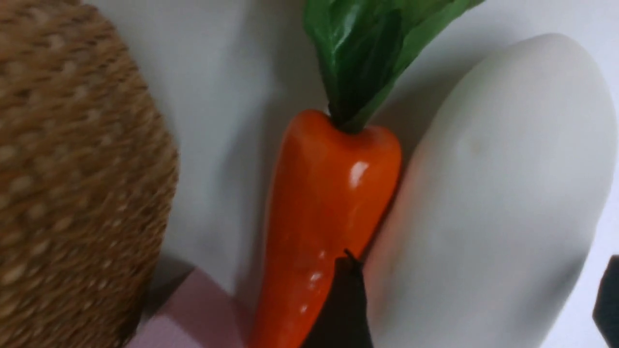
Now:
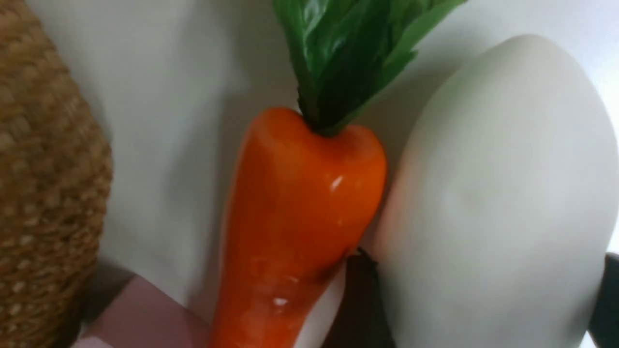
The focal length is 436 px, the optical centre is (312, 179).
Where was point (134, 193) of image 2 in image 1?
[190, 191]
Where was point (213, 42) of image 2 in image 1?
[257, 58]
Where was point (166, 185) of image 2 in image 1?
[216, 184]
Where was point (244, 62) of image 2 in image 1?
[283, 74]
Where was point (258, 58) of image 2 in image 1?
[295, 70]
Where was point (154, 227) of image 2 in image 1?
[207, 222]
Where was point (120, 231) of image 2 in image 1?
[177, 226]
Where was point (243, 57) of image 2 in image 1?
[281, 69]
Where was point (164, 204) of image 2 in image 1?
[215, 200]
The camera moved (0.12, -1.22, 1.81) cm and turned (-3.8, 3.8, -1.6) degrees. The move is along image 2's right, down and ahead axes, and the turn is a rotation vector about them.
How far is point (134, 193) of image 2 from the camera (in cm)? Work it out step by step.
Match in image 1: (190, 191)
Lens distortion: small
Corrected for the turn = (190, 191) rotated by (3.8, -3.8, 1.6) degrees = (158, 158)
Parallax in y = 158 - 193 = -35 px
Pixels from centre = 158 - 179 = -21 px
Depth = (focal length * move down - pixels from centre * move ahead) / parallax = (436 * (-1.22) - (-21) * 1.81) / (-35) = (-531.92 - (-38.01)) / (-35) = -493.91 / (-35) = 14.1 cm
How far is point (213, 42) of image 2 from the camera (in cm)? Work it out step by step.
Match in image 1: (257, 58)
Lens distortion: small
Corrected for the turn = (257, 58) rotated by (3.8, -3.8, 1.6) degrees = (230, 23)
Parallax in y = 23 - 42 = -19 px
Pixels from centre = 23 - 179 = -156 px
Depth = (focal length * move down - pixels from centre * move ahead) / parallax = (436 * (-1.22) - (-156) * 1.81) / (-19) = (-531.92 - (-282.36)) / (-19) = -249.56 / (-19) = 13.1 cm
